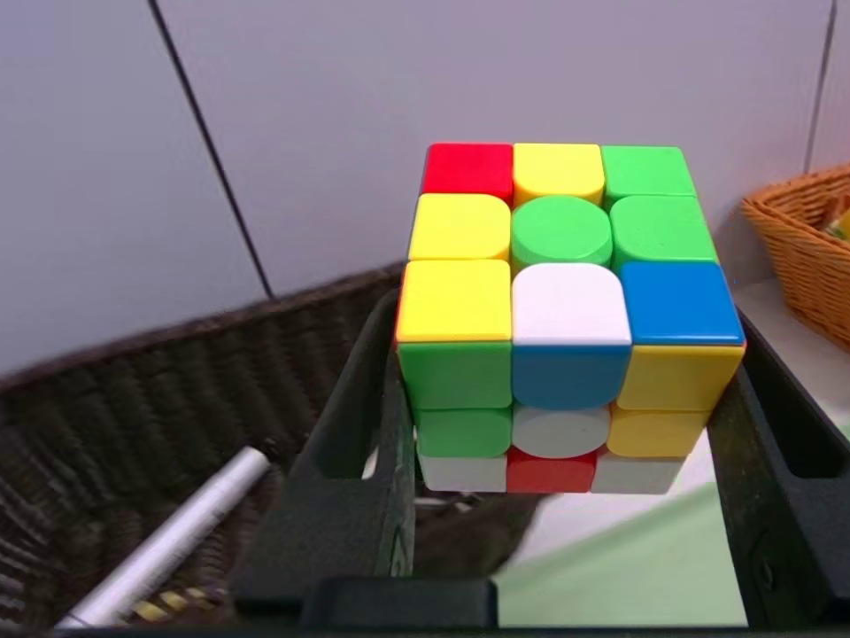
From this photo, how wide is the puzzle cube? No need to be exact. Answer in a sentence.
From the image, the width of the puzzle cube is estimated at 5 centimetres.

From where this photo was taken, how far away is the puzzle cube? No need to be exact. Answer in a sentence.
Relative to the camera, the puzzle cube sits at a depth of 9 centimetres.

